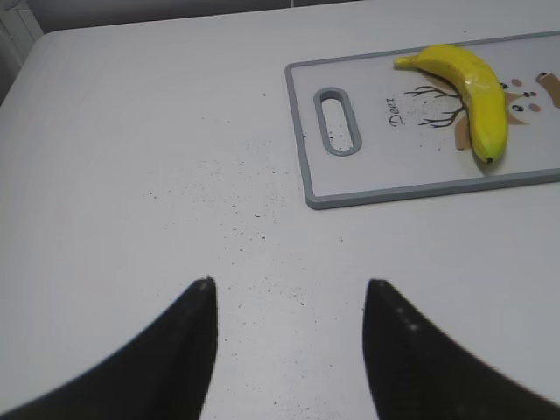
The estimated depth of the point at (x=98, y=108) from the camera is 53 centimeters.
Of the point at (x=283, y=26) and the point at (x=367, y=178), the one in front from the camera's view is the point at (x=367, y=178).
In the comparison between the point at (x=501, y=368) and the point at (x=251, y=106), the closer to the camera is the point at (x=501, y=368).
